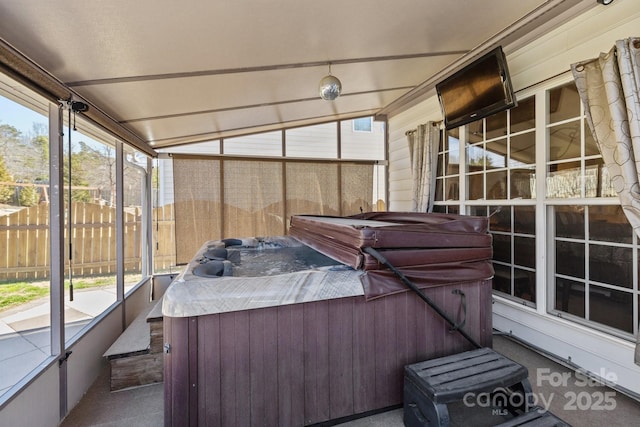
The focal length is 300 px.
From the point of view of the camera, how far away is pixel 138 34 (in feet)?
5.70

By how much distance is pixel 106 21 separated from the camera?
5.15 ft

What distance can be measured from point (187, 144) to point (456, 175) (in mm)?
4039

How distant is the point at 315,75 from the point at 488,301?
2605mm

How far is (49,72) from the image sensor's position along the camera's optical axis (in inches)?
77.0

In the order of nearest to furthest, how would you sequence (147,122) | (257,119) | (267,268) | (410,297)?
(410,297) → (267,268) → (147,122) → (257,119)

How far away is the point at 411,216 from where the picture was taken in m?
2.88

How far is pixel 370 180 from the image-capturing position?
5.50m

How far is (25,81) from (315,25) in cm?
178

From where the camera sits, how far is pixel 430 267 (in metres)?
2.01

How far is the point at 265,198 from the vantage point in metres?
5.03

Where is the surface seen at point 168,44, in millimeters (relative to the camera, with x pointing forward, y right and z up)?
(1927, -983, 1097)

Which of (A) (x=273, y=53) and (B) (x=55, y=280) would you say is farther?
(A) (x=273, y=53)

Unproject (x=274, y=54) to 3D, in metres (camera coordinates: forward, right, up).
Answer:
(2.45, -0.37, 1.31)

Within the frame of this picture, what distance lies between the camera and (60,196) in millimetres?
2006

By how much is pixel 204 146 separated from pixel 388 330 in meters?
4.13

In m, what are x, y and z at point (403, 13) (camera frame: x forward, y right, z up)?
(2.15, 0.61, 1.45)

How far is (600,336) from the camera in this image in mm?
2287

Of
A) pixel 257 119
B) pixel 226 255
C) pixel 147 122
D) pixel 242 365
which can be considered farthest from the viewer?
pixel 257 119

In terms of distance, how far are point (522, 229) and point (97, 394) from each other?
406cm

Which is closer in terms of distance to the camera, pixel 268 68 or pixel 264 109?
pixel 268 68

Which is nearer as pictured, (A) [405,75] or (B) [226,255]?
(B) [226,255]

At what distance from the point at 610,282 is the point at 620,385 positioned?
0.74 meters
